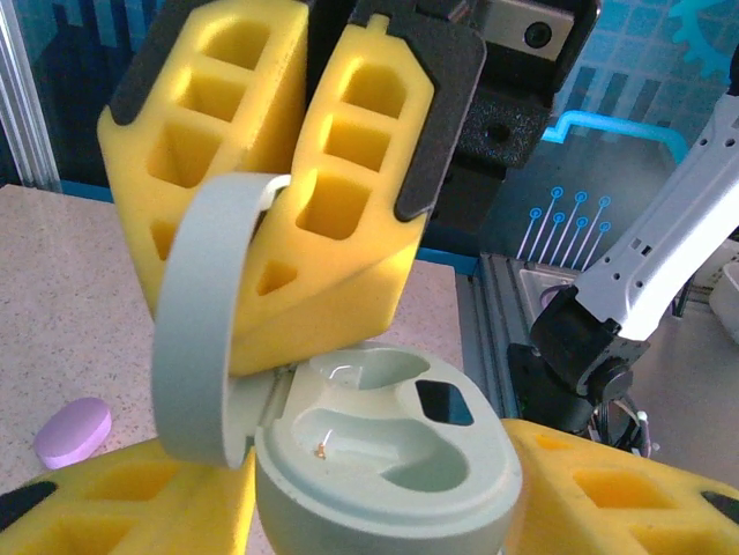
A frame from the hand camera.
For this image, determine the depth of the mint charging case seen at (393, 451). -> 6.7 cm
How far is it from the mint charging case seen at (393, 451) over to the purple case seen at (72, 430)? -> 39.2 cm
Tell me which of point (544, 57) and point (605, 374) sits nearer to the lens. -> Point (544, 57)
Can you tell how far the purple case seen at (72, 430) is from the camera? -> 35.8 cm
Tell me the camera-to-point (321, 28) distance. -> 8.9 cm
